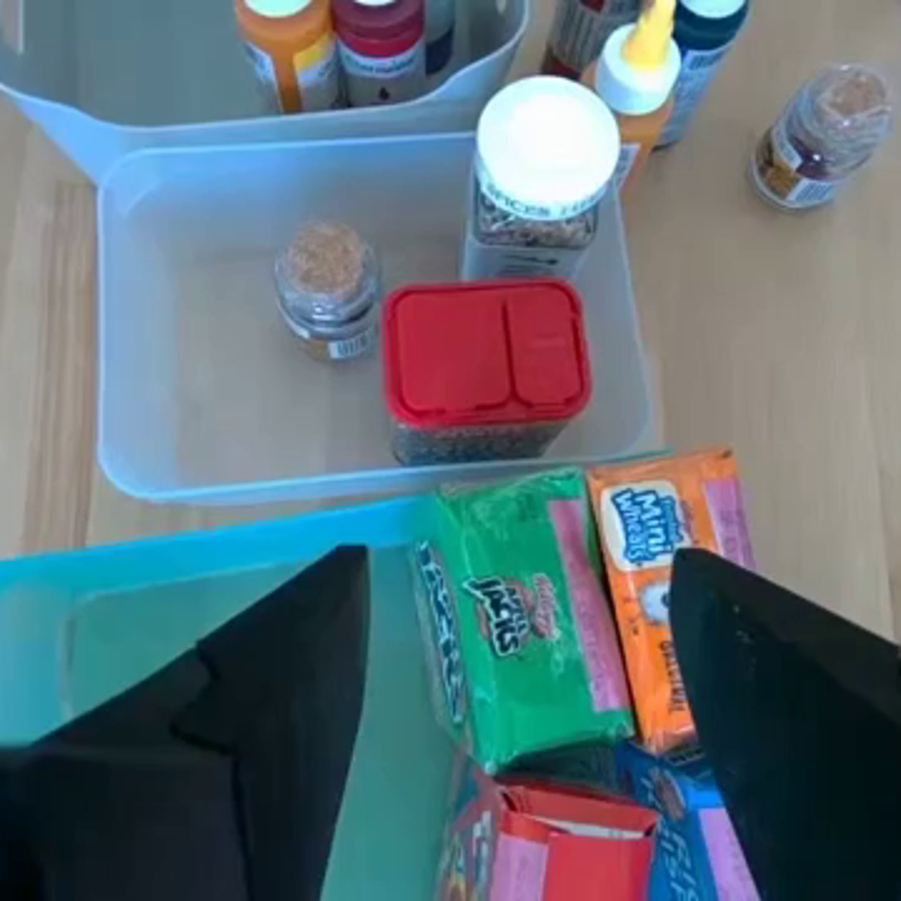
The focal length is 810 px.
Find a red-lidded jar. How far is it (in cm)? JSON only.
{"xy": [486, 349], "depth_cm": 26.0}
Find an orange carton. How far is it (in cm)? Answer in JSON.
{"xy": [669, 504], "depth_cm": 20.8}
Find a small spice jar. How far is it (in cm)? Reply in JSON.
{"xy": [331, 271], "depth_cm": 28.8}
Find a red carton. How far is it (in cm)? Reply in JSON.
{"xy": [546, 842], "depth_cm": 18.9}
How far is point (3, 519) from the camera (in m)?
0.324
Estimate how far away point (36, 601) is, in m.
0.296
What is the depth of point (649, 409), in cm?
27.5
